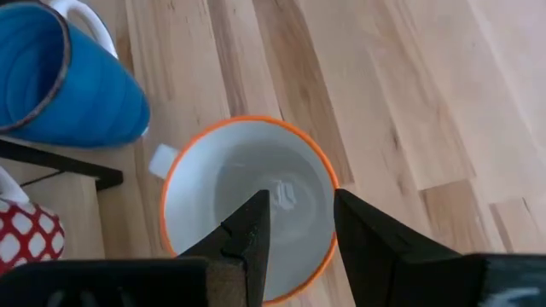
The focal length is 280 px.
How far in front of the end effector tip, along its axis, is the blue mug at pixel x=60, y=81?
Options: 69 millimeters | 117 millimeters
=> 69 millimeters
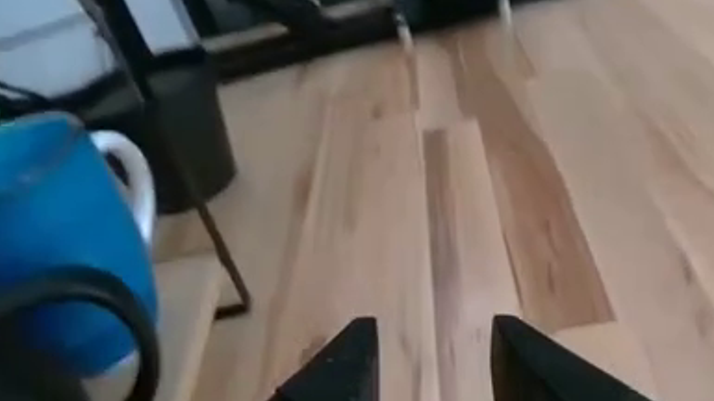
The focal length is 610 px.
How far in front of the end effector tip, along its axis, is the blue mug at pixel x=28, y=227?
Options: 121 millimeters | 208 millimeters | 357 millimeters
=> 121 millimeters
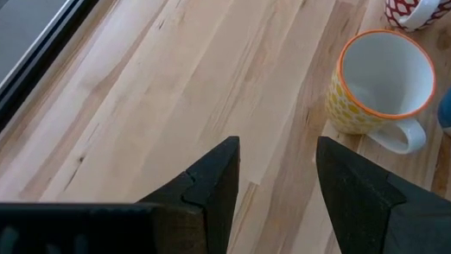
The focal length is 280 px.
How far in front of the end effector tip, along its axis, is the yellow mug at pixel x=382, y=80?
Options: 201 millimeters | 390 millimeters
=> 201 millimeters
